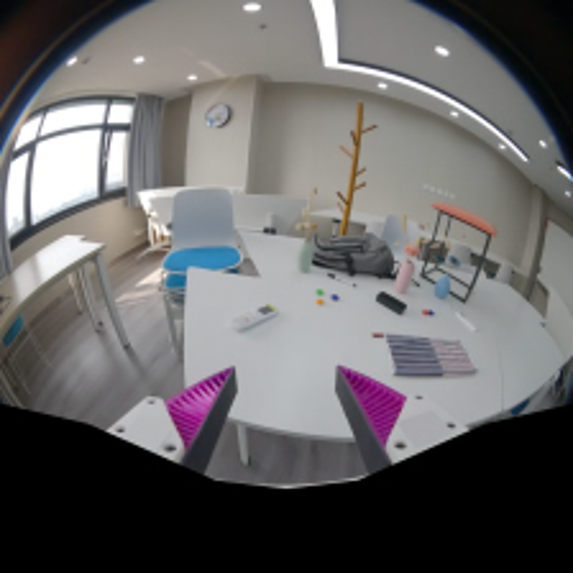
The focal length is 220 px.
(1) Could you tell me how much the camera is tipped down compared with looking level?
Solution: 29 degrees
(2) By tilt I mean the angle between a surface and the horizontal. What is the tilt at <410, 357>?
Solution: 1 degree
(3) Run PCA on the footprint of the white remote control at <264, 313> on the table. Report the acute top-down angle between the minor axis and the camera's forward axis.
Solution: 42 degrees
